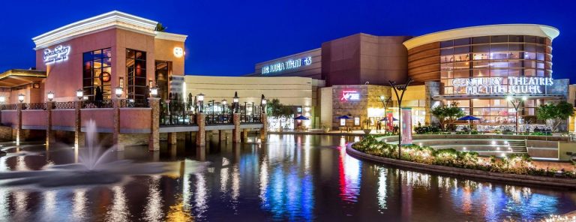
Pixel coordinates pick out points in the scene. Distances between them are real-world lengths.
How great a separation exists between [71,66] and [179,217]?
3440 cm

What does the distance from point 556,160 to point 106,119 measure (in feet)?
106

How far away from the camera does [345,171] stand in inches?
747

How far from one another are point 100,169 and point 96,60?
2075cm

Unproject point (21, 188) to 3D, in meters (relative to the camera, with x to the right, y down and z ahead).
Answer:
(-9.78, 2.85, 14.46)

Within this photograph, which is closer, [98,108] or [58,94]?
[98,108]

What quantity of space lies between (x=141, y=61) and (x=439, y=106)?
34.3 metres

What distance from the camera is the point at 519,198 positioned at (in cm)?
1331

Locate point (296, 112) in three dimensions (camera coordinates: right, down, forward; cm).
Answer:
(126, 16, 5769)

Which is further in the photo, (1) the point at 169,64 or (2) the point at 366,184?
(1) the point at 169,64

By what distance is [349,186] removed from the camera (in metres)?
15.2

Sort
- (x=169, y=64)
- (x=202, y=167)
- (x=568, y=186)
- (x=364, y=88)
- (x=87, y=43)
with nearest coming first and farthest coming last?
(x=568, y=186) < (x=202, y=167) < (x=87, y=43) < (x=169, y=64) < (x=364, y=88)

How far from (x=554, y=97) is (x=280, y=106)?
109 feet

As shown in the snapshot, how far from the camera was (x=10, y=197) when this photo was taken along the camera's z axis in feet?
42.6

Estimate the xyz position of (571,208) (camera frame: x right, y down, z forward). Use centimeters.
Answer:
(859, 297, 1197)

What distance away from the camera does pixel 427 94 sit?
50125mm

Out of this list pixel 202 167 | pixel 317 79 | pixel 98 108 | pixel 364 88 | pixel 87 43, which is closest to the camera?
pixel 202 167

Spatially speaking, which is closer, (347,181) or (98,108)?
(347,181)

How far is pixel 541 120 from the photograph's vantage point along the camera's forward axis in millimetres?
45812

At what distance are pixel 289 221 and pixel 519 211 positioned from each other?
22.3 ft

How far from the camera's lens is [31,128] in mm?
37000

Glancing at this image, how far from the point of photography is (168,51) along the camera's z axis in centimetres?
4403

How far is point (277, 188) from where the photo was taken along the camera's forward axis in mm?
14633
